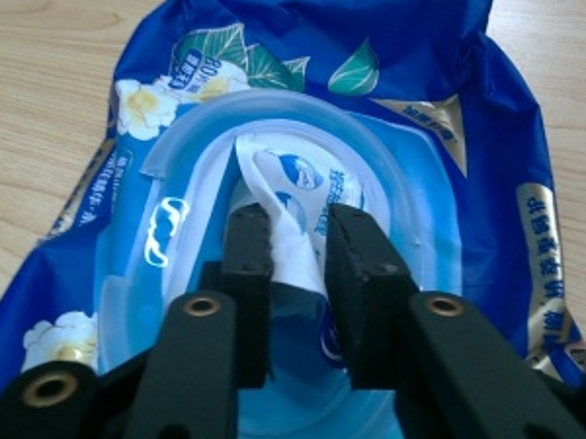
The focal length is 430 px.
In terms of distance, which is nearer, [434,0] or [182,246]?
[182,246]

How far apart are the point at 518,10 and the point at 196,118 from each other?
157mm

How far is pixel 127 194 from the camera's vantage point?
11.7cm

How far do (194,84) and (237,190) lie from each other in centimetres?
5.0

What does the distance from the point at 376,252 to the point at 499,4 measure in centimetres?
17.2

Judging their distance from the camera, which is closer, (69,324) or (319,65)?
(69,324)

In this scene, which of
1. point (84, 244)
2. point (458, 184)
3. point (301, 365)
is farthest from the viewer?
point (458, 184)

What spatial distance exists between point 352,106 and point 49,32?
15.5cm

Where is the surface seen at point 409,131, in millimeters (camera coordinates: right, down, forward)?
(38, -29, 144)

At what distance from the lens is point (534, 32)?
0.612 feet

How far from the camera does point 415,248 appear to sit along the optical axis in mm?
119

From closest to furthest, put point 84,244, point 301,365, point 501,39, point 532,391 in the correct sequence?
point 532,391 < point 301,365 < point 84,244 < point 501,39

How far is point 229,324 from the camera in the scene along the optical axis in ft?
0.208

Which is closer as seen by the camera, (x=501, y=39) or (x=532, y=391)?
(x=532, y=391)

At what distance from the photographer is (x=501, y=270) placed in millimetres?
112

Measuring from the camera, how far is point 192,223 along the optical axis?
99mm

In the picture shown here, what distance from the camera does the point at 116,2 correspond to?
0.204 meters

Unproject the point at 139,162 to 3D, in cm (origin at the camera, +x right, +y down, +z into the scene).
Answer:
(-4.5, -1.7, 12.1)

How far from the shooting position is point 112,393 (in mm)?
60

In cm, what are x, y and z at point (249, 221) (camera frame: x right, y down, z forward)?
(-1.0, 0.0, 9.1)

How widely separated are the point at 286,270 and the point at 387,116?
82mm

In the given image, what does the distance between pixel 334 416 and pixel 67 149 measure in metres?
0.137

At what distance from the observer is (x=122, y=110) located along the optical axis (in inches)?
4.90
